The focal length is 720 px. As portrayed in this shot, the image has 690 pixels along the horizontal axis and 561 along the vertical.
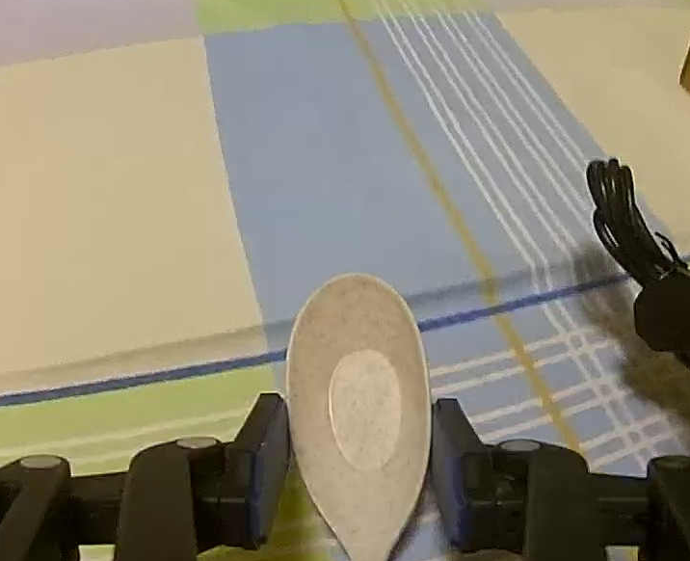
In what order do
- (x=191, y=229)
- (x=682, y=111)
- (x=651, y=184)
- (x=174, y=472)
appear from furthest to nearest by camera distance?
(x=682, y=111)
(x=651, y=184)
(x=191, y=229)
(x=174, y=472)

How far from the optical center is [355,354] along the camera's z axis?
6.43 inches

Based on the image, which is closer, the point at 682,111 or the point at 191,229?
the point at 191,229

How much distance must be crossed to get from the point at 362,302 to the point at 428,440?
0.04 metres

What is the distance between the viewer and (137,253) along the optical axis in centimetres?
21.7

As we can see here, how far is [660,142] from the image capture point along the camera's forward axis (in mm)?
278

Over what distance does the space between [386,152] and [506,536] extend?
17.9 cm

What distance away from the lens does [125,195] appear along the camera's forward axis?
23.4cm

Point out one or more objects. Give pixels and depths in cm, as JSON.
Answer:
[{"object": "spoon", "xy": [360, 395], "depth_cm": 16.0}]

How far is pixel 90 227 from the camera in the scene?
0.734ft

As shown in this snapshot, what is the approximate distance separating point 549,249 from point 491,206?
0.084 ft

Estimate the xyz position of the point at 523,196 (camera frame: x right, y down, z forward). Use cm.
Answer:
(6.3, -3.0, 24.8)

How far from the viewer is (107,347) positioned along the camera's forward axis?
193 mm

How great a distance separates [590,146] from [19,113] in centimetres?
22.9

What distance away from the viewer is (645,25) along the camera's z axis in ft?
1.16

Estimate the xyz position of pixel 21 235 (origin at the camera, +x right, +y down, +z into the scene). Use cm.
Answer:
(-10.6, -1.4, 21.9)

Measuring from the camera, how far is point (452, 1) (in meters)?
0.35

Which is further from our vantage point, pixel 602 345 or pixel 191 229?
pixel 191 229
